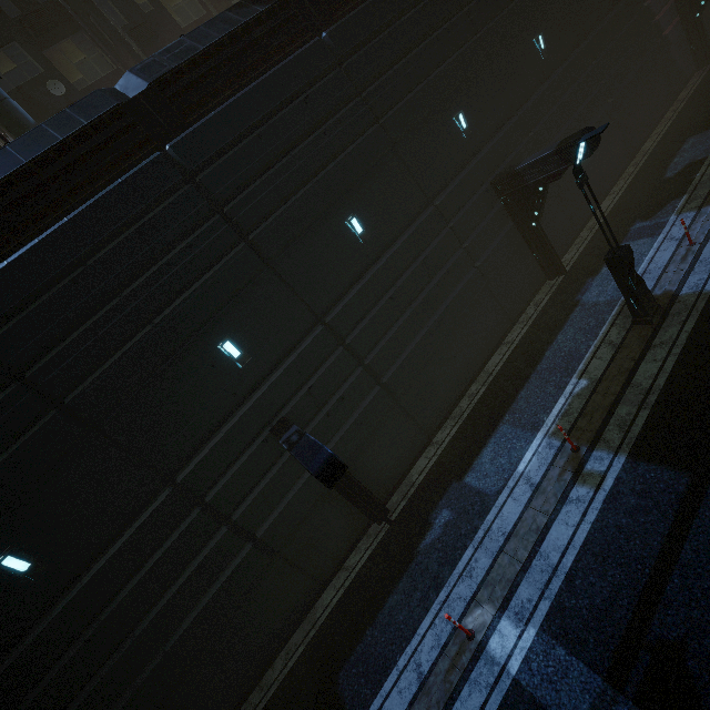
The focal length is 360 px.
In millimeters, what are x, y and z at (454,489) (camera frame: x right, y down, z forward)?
(2983, 4049, 10664)

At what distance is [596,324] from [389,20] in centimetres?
1194

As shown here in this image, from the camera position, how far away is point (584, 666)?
6.14m

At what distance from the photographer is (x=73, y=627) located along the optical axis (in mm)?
8320

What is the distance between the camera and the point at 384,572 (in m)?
10.2

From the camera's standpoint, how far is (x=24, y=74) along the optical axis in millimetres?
15117

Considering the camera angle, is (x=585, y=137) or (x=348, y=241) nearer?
(x=585, y=137)

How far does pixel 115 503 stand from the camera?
879cm

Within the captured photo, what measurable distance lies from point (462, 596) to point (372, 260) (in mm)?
9621

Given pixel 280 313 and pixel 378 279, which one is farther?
pixel 378 279

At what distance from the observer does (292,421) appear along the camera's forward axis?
10484mm

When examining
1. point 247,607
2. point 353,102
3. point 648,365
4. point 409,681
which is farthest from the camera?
point 353,102

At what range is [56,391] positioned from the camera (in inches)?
316

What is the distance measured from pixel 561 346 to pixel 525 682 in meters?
9.15

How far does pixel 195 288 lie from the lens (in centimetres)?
922

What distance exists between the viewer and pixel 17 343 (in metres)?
7.70

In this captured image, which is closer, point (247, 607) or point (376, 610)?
point (376, 610)

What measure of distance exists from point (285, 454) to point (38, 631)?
6.59m

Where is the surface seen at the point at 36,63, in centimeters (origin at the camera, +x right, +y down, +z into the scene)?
(-1367, -1248, 1521)

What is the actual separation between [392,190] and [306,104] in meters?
3.56

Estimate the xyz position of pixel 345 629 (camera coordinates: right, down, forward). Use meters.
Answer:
(-0.26, 7.53, 9.73)

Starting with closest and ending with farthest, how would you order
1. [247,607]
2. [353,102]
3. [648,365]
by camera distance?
[648,365] < [247,607] < [353,102]

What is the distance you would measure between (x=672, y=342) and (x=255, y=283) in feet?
37.3
